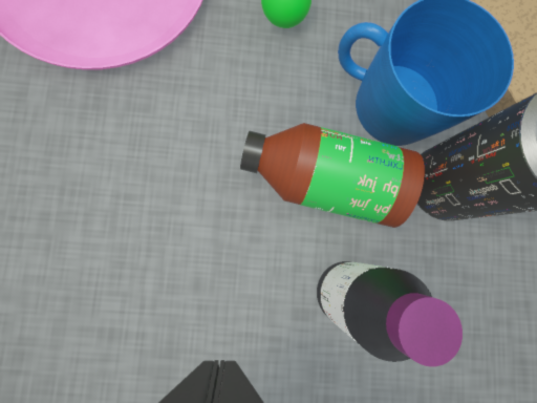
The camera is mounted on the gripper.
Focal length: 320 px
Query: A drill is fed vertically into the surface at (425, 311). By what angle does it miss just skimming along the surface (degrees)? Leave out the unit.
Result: 90
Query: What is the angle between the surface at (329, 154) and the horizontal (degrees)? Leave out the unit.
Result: 5
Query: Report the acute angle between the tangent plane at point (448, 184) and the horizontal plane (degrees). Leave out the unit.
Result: 90
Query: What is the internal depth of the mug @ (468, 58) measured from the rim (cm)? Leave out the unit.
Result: 8
